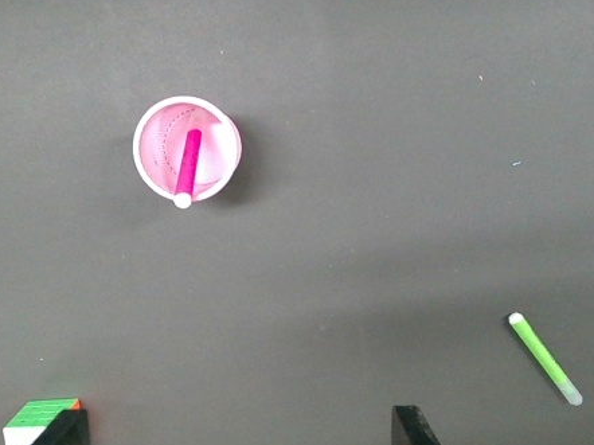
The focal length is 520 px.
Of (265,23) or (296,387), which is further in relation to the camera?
(296,387)

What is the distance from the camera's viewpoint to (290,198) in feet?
1.824

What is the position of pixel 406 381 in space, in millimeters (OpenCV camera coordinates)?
(125, 182, 594)

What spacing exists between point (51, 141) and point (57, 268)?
137 mm

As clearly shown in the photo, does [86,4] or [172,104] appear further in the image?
[86,4]

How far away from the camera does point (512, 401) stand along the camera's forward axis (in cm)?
60.2

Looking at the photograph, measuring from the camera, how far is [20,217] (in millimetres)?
549

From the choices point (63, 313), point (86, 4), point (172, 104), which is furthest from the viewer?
point (63, 313)

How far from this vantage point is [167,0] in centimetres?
51.9

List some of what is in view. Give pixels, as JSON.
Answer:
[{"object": "colour cube", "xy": [40, 422]}]

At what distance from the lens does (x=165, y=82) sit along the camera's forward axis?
0.532 m

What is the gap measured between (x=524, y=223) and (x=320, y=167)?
9.00 inches

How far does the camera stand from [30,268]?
1.833 ft

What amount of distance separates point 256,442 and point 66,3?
1.703 feet

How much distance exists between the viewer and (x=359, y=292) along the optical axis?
575mm

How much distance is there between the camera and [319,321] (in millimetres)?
579

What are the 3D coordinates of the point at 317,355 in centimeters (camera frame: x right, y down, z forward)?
(2.3, 15.1, 58.6)

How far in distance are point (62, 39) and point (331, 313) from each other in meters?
0.401
